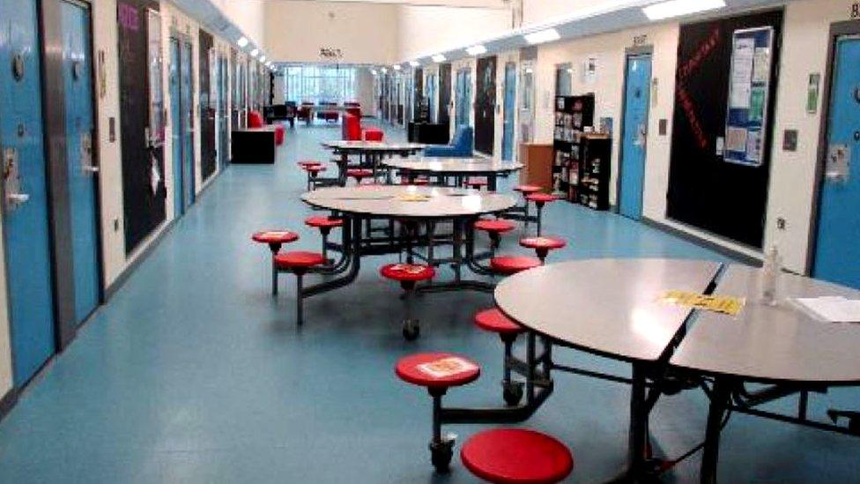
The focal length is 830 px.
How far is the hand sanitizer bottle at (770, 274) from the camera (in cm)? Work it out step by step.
Opposite edges: (772, 244), (769, 304)
Physical span ≈ 22.0 cm
Span in pixels = √((772 − 769)² + (304 − 244)²) = 60 px
Distance from the camera = focal length × physical span / span in pixels = 830 × 22.0 / 60 = 304.3 cm
